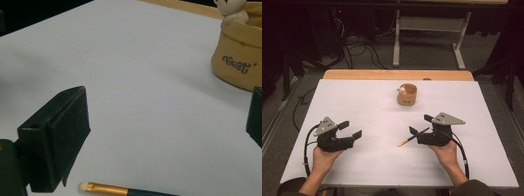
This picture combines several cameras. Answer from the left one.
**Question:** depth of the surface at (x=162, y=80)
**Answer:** It's about 27.2 cm away.

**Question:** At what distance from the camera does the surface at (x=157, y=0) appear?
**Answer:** 55.7 cm.

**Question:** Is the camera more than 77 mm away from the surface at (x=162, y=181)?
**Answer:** yep

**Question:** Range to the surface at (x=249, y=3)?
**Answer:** About 22.7 cm from the camera.

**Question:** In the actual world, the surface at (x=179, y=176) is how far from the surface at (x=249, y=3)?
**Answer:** They're about 20.7 cm apart.

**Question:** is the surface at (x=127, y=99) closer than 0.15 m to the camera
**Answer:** nope

